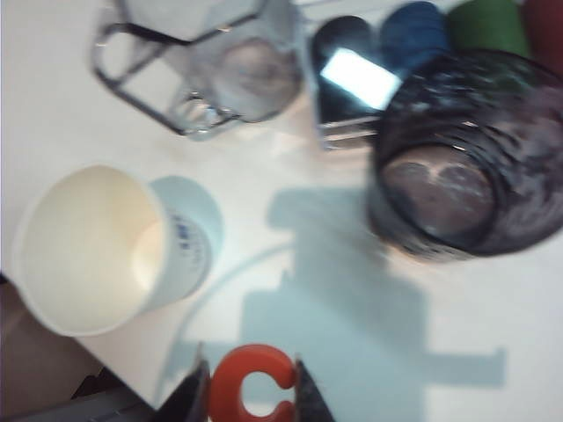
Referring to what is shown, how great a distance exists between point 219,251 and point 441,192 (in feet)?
0.449

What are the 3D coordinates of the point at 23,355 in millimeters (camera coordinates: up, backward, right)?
(-382, -1047, -689)

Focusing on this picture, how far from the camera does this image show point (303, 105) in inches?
10.30

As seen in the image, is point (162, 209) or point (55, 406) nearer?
point (162, 209)

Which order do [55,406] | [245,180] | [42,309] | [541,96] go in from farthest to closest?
[55,406] → [245,180] → [42,309] → [541,96]

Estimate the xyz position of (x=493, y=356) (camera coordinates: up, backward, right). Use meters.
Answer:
(-0.080, -0.219, 0.112)

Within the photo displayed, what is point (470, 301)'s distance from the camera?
0.740ft

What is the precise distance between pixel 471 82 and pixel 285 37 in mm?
91

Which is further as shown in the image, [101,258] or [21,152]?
[21,152]

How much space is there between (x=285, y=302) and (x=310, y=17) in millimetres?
186

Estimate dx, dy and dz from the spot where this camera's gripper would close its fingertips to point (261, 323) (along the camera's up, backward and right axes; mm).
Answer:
(-31, -146, -6)

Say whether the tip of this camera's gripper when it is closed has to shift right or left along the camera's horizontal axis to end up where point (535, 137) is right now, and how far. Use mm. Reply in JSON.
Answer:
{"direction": "right", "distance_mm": 104}

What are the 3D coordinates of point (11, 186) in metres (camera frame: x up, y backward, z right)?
(0.016, -0.287, -0.196)

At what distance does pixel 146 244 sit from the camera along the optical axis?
0.843ft

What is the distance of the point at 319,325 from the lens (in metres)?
0.236

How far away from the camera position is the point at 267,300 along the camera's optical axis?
9.58 inches

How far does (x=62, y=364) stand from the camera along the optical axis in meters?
1.024

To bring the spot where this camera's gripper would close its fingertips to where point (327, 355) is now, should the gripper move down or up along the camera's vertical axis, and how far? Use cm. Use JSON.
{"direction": "down", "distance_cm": 4.7}

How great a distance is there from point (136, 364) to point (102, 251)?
0.248ft

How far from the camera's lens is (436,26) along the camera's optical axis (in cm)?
21.7

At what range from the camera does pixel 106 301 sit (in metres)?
0.215

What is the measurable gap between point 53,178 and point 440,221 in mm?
257

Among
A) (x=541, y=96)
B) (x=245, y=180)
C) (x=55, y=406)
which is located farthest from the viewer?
(x=55, y=406)

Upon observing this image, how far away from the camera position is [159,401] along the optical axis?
0.796 ft

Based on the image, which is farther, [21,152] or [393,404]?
[21,152]

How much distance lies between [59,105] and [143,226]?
0.399ft

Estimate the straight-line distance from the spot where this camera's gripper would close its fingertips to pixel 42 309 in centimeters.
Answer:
12.6
